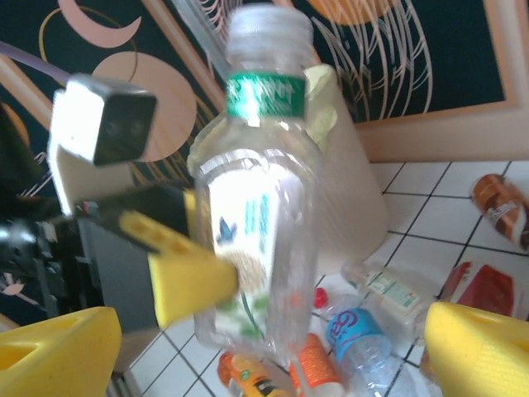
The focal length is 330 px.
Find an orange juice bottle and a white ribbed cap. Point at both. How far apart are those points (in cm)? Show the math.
Orange juice bottle: at (245, 376), depth ≈ 45.3 cm
White ribbed cap: at (261, 28), depth ≈ 13.9 cm
Offset in the image plane ≈ 31.9 cm
Depth offset = 45.3 − 13.9 = 31.4 cm
Distance = √(offset in the image plane² + depth offset²) = √(31.9² + 31.4²) = 44.8 cm
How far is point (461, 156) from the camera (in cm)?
62.6
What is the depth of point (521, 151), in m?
0.545
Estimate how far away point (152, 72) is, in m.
0.777
